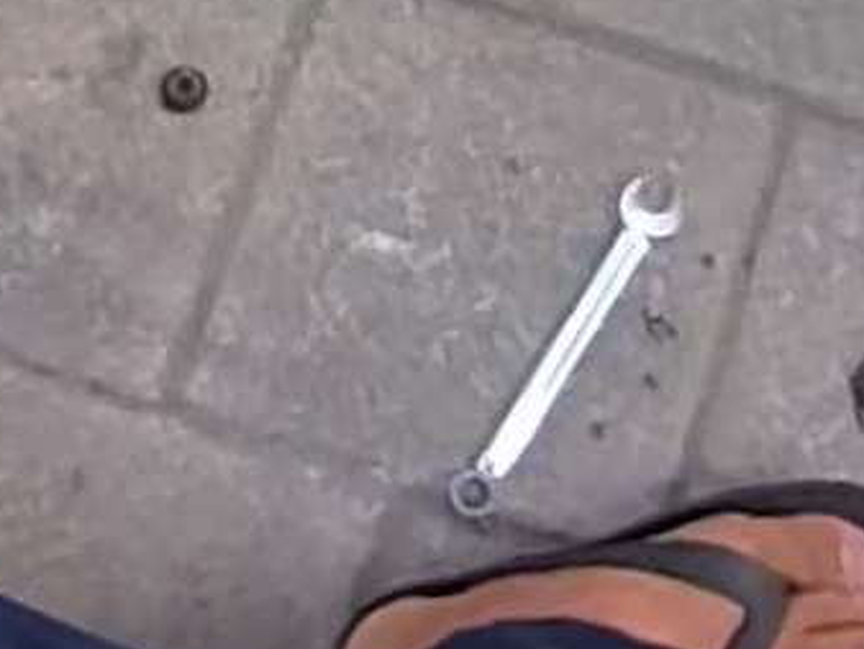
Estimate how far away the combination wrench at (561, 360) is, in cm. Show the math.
Edges: (670, 180), (450, 508)
Actual span parallel to the image plane ≈ 18.2 cm
Apparent span = √((670 − 450)² + (508 − 180)²) = 395 px
Focal length ≈ 1860 px
Distance from the camera = focal length × actual span ÷ apparent span = 1860 × 18.2 ÷ 395 = 85.7 cm
